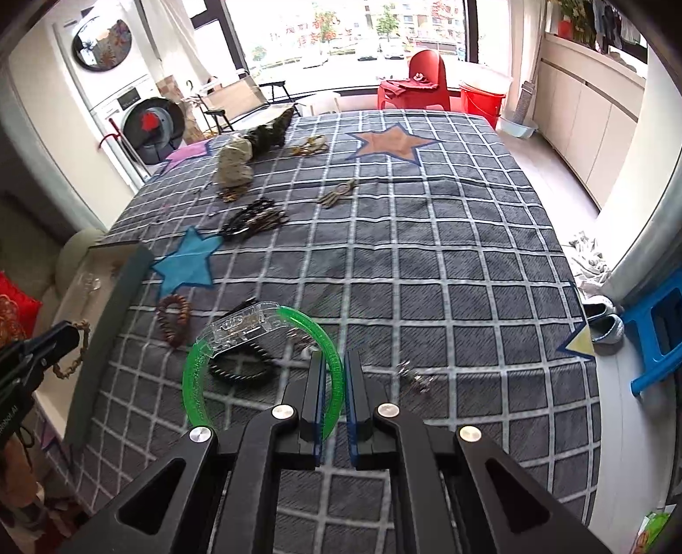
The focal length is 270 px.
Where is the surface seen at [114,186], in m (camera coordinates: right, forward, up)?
(-1.093, 0.908, 0.469)

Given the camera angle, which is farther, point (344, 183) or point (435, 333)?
point (344, 183)

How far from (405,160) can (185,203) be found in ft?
1.142

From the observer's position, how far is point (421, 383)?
0.587 feet

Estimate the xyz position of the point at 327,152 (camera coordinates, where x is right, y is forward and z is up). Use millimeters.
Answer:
(-20, 385, 193)

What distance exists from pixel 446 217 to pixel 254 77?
1908mm

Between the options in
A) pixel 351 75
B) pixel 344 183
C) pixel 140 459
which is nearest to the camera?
pixel 140 459

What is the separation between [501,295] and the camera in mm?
209

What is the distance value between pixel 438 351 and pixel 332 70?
219.7cm

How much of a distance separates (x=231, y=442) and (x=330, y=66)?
2273mm

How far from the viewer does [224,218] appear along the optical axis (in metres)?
0.326

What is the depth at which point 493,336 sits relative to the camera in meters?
0.189

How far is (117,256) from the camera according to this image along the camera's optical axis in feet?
1.028

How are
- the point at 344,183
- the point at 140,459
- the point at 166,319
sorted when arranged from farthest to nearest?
the point at 344,183
the point at 166,319
the point at 140,459

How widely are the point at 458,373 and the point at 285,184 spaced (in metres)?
0.306

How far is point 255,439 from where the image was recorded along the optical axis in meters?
0.063

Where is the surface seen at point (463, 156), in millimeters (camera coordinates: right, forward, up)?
(180, 338, 179)

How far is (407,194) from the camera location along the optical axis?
298 millimetres

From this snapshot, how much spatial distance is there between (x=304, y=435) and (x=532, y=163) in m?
1.807

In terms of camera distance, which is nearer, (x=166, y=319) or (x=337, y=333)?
(x=337, y=333)

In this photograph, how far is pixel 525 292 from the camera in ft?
0.673

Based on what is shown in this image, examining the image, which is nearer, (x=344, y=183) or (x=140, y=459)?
(x=140, y=459)

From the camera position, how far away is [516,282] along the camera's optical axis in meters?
0.212
